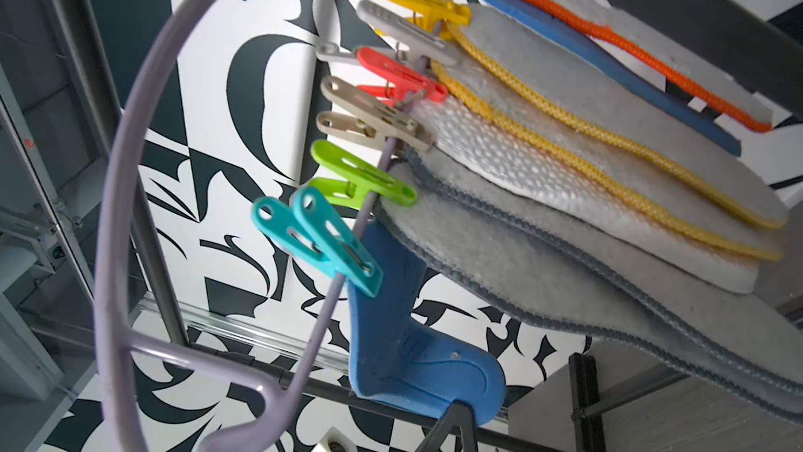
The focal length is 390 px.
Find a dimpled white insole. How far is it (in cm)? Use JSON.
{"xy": [473, 142], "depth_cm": 19.3}
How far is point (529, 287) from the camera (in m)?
0.187
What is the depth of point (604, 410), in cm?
65.8
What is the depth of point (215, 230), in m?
0.708
